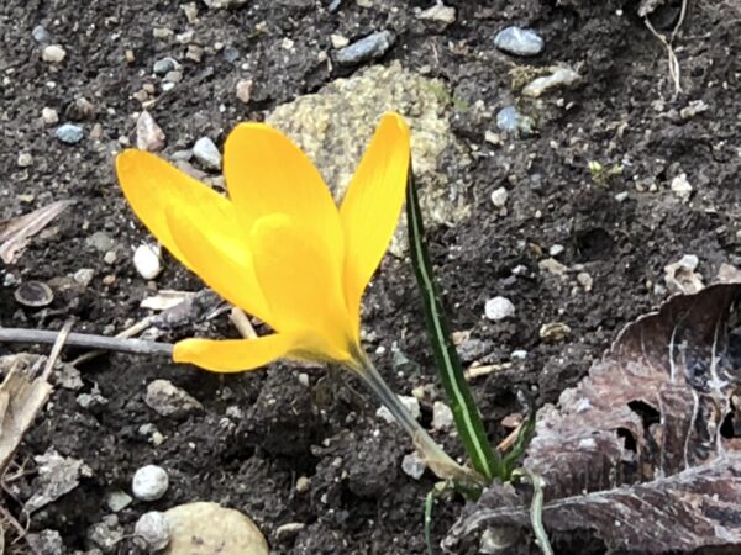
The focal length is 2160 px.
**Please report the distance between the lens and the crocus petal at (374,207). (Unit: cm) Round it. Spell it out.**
Thirty centimetres.

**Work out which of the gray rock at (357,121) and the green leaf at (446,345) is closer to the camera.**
The green leaf.

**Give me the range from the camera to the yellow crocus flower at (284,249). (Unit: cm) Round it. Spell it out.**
Twenty-nine centimetres.

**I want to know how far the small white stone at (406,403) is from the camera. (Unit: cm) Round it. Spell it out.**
Thirty-six centimetres.

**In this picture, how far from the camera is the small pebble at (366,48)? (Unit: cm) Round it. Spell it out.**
Forty-one centimetres.

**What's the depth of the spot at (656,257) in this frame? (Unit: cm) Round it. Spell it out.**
Thirty-eight centimetres.

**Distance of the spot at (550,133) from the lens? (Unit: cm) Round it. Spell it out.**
Thirty-nine centimetres.

